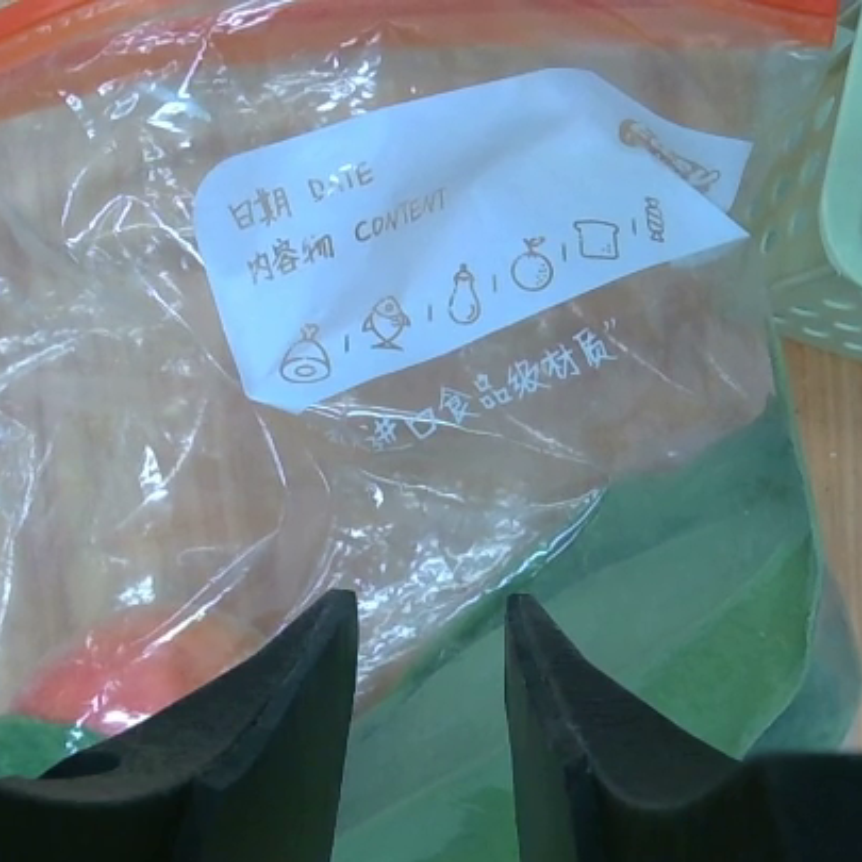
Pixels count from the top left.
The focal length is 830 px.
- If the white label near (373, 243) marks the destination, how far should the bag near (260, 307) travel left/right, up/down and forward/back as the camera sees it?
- Right by 2.2cm, up by 1.4cm, forward by 0.4cm
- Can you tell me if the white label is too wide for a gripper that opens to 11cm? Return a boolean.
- False
